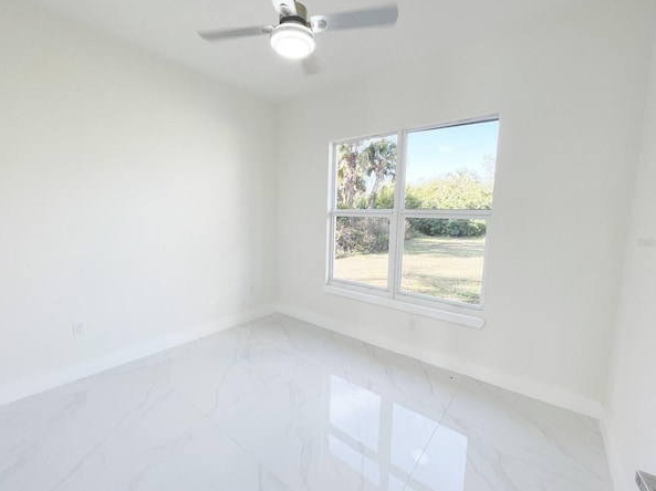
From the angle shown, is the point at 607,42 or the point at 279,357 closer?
the point at 607,42

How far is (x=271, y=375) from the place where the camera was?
2.36 metres

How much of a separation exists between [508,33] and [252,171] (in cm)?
265

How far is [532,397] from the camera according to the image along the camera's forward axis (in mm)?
2146

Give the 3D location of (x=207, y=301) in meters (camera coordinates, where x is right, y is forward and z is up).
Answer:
(-1.30, 3.10, -0.60)

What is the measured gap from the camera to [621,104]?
1776 millimetres

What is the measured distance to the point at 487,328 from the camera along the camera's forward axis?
234cm

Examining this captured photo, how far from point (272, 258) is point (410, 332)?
6.35ft

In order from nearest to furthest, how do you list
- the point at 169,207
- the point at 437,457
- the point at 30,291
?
the point at 437,457 < the point at 30,291 < the point at 169,207

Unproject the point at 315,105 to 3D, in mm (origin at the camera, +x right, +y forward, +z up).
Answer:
(-140, 3227, 1574)

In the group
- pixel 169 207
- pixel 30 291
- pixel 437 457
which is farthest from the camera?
pixel 169 207

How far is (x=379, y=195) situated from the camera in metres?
3.00

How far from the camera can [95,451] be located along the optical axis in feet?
5.16

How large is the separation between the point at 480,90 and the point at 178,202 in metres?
2.80

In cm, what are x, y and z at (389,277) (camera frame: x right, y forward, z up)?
(62, 292, -32)

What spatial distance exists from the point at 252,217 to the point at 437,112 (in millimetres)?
2248

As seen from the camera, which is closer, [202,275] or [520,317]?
[520,317]

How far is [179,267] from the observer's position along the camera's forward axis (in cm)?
285

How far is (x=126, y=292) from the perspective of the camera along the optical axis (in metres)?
2.50

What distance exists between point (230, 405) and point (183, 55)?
9.48ft

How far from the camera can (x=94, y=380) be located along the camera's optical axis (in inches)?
87.7

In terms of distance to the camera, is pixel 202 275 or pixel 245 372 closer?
pixel 245 372

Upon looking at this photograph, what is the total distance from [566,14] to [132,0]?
9.36 feet
